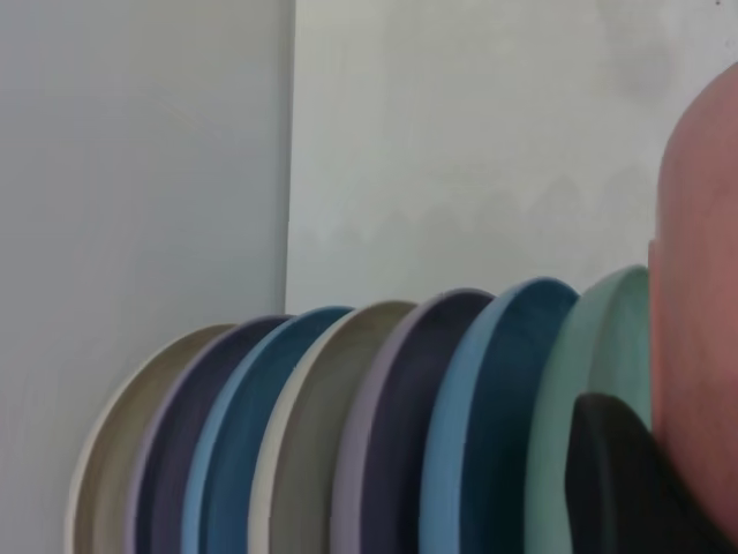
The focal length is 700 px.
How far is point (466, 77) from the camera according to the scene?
1.596 feet

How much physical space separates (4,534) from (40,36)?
0.947ft

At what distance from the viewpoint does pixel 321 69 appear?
0.56 metres

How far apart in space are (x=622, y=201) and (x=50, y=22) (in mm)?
359

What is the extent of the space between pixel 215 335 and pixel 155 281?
0.457ft

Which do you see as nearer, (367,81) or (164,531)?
(164,531)

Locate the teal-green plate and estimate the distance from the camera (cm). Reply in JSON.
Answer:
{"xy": [588, 381], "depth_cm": 23.4}

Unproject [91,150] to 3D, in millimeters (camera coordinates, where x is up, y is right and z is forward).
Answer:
(85, -179, 447)

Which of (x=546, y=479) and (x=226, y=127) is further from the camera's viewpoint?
(x=226, y=127)

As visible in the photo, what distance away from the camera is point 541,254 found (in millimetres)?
438

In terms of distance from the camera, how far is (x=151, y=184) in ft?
1.58

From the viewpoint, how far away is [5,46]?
40.8 cm

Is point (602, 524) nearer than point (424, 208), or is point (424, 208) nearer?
point (602, 524)

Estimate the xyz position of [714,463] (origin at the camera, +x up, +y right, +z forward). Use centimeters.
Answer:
(-2.5, 4.7, 10.0)

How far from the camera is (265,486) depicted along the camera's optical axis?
27.4cm

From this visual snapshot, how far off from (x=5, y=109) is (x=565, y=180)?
331 millimetres

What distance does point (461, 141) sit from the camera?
0.48 metres

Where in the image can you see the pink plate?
(698, 289)

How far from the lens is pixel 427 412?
0.28 metres
